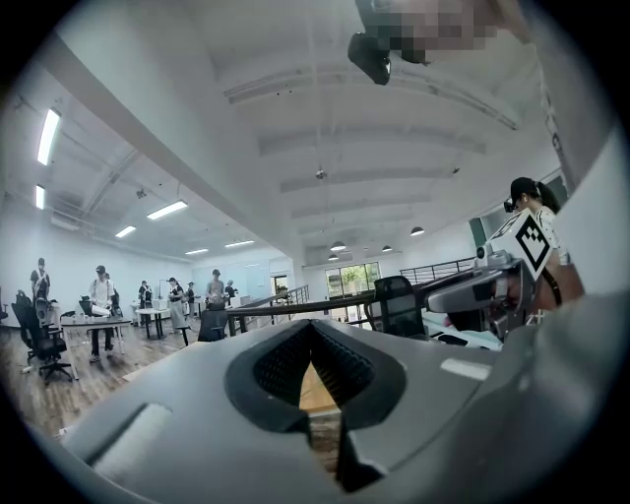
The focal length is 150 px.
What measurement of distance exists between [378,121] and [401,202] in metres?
3.68

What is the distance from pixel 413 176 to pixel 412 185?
67.1 cm

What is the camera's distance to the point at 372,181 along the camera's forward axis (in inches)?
159.72

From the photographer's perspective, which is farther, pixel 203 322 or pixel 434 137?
pixel 434 137

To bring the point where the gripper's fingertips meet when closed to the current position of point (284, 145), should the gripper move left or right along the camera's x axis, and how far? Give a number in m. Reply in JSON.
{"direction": "left", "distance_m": 0.573}

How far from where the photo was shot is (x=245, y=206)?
1944 mm

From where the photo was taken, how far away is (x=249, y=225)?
2.28 m

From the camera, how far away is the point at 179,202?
2.16m

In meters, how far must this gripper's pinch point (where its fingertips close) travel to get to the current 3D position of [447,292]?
0.14

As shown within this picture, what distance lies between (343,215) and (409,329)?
5212 mm

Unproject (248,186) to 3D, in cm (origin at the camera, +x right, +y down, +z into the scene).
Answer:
(-100.0, -98.7, 207.4)

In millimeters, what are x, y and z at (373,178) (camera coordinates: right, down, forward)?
(1704, -2057, 3829)

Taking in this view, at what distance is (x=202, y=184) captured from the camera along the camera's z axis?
3.726ft

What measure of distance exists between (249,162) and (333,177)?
2.37 metres

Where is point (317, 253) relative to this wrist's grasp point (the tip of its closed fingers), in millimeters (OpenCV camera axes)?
(180, 89, 7430)

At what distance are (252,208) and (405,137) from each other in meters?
3.51

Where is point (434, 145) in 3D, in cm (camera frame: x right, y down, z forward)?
(303.2, -265.5, 263.9)

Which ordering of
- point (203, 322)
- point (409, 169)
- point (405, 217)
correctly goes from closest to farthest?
point (203, 322)
point (409, 169)
point (405, 217)

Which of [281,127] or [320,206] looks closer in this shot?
[281,127]

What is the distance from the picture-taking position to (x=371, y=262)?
295.49 inches

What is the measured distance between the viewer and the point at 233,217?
188.2 centimetres

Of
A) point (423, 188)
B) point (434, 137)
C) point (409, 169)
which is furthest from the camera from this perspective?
point (423, 188)

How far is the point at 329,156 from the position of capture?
3028 mm

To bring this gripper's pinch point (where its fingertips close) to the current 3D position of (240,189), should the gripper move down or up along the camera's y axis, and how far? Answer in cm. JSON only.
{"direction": "up", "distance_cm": 88.4}

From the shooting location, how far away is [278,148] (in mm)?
2563

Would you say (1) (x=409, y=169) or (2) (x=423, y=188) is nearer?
(1) (x=409, y=169)

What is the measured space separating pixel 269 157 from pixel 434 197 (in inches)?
257.52
